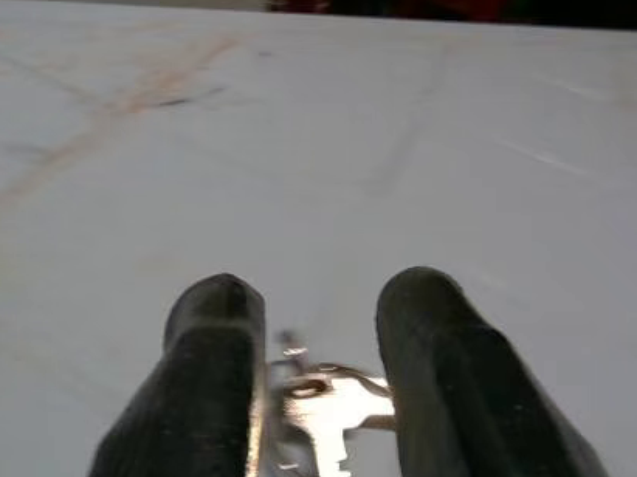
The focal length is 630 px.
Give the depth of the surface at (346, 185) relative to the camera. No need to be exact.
around 238 millimeters
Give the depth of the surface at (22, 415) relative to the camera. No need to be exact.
around 134 millimeters
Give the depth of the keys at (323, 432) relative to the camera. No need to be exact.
around 142 millimeters
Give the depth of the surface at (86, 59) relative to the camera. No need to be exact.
around 278 millimeters
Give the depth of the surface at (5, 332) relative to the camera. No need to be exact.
around 151 millimeters
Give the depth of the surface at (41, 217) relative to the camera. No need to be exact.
around 189 millimeters
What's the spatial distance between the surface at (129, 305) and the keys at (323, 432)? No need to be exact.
around 64 millimeters
